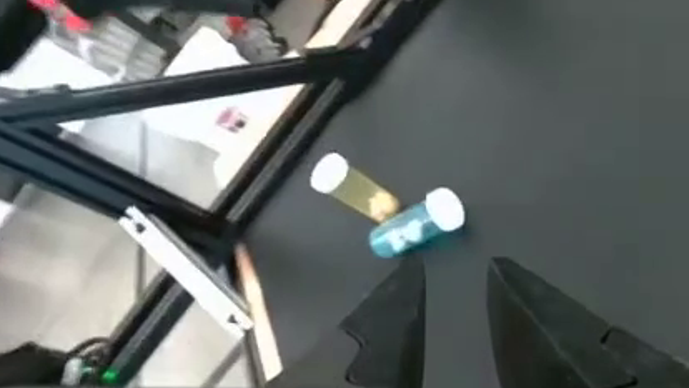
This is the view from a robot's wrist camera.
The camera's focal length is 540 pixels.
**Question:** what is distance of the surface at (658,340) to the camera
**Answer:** It's 21.5 cm away.

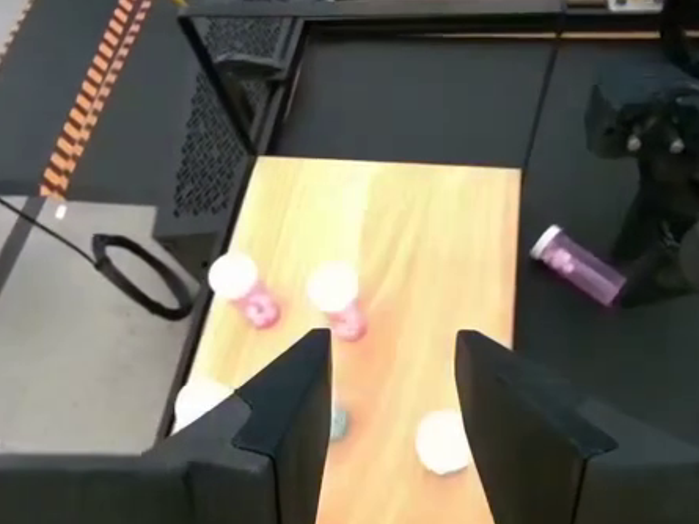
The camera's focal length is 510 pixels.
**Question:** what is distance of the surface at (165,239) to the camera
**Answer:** It's 78.3 cm away.

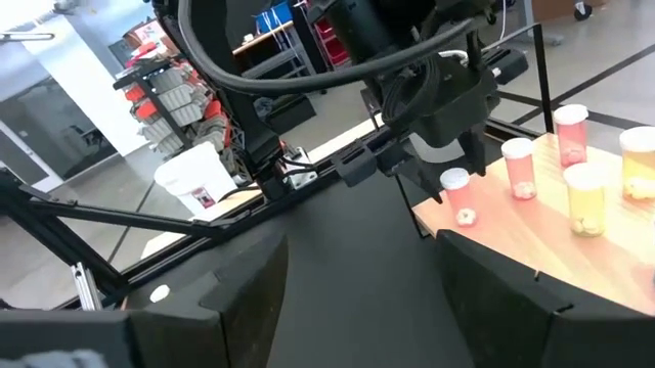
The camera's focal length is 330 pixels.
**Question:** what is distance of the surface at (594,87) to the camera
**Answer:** It's 189.8 cm away.

